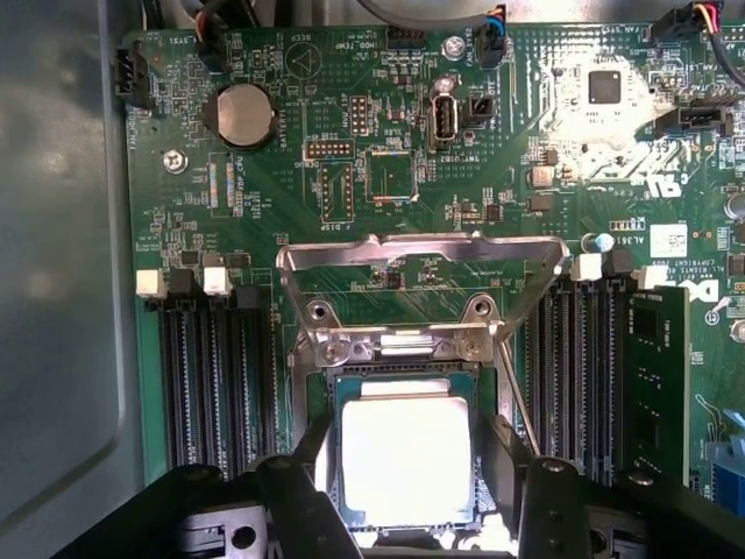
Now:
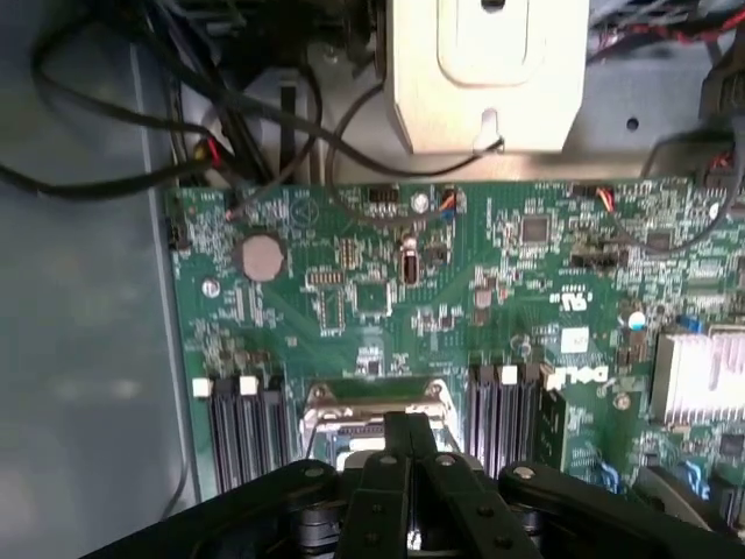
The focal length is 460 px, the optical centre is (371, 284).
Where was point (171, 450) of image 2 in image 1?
[99, 383]
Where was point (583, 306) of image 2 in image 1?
[677, 192]
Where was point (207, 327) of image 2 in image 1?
[168, 218]
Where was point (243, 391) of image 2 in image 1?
[209, 290]
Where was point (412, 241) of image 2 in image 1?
[447, 82]
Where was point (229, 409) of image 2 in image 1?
[191, 335]
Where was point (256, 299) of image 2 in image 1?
[235, 178]
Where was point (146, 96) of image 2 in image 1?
out of view
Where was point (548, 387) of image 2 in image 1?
[647, 286]
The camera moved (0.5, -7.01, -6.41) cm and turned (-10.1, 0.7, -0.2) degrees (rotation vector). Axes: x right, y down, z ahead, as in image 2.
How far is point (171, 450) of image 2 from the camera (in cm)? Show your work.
In image 1: (99, 383)
Lens distortion: small
With the camera's turn undone = (99, 383) rotated by (10.1, -0.7, 0.2) degrees = (97, 300)
Parallax in y = 300 − 450 = -150 px
Pixels from centre = 300 − 284 = 16 px
Depth = (focal length × move down − pixels from centre × move ahead) ÷ parallax = (460 × (-7.01) − 16 × (-6.41)) ÷ (-150) = (-3224.6 − (-102.56)) ÷ (-150) = -3122.04 ÷ (-150) = 20.8 cm
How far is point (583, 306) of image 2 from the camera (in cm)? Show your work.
In image 1: (677, 192)
Lens distortion: small
With the camera's turn undone = (677, 192) rotated by (10.1, -0.7, 0.2) degrees = (685, 106)
Parallax in y = 106 − 306 = -200 px
Pixels from centre = 106 − 284 = -178 px
Depth = (focal length × move down − pixels from centre × move ahead) ÷ parallax = (460 × (-7.01) − (-178) × (-6.41)) ÷ (-200) = (-3224.6 − 1140.98) ÷ (-200) = -4365.58 ÷ (-200) = 21.8 cm
